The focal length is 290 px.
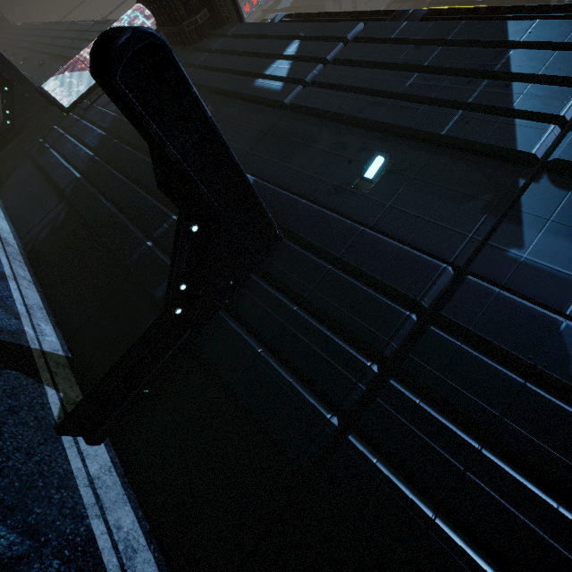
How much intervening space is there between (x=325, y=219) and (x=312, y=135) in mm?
2951

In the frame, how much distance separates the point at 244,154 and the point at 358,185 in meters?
3.56

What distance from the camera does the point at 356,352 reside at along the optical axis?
4.26m

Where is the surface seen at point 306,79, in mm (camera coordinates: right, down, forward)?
(564, -5799, 8016)

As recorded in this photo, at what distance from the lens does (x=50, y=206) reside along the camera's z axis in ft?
34.3

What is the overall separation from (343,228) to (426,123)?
9.32 feet

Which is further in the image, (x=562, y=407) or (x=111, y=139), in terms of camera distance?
(x=111, y=139)

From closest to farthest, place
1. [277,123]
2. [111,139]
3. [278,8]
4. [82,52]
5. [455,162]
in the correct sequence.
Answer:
1. [455,162]
2. [277,123]
3. [111,139]
4. [82,52]
5. [278,8]

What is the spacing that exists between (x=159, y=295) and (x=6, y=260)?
5.74 meters

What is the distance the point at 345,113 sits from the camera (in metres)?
6.75

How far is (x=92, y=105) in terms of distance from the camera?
13.2 metres

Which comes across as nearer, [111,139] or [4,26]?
[111,139]

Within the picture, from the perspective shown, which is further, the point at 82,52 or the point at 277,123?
the point at 82,52

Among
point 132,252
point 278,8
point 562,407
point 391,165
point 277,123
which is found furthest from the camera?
point 278,8

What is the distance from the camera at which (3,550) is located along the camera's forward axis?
2910 mm

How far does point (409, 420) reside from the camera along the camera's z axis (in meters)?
3.62

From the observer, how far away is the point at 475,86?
5734 millimetres

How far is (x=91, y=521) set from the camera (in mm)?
3787

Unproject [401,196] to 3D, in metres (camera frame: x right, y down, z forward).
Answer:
(2.20, -1.70, 5.43)

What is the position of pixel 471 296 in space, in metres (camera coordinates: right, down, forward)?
(2.61, 0.14, 4.02)

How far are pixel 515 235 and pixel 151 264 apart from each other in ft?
23.2

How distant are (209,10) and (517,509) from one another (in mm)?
16680

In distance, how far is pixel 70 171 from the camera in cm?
1073
